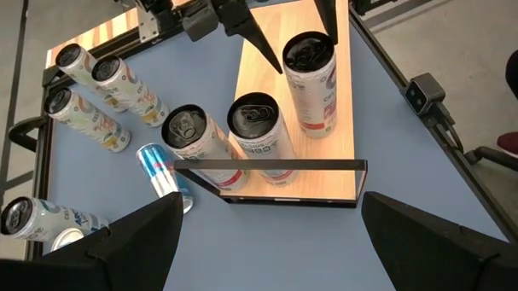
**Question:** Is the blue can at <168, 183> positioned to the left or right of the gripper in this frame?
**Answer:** left

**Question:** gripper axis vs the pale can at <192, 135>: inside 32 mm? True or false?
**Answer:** false

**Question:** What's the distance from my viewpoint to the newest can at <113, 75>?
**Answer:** 435 mm

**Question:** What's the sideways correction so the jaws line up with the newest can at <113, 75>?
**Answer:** 225 mm to the left

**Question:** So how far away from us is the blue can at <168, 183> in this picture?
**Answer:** 452 mm

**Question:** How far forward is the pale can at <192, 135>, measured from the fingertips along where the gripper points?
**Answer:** 183 mm

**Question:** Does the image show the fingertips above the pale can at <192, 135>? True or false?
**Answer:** false

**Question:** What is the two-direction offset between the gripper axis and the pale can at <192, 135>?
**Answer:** 69 mm to the left and 23 mm down

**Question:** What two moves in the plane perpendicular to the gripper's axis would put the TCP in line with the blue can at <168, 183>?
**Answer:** 141 mm to the left and 140 mm down

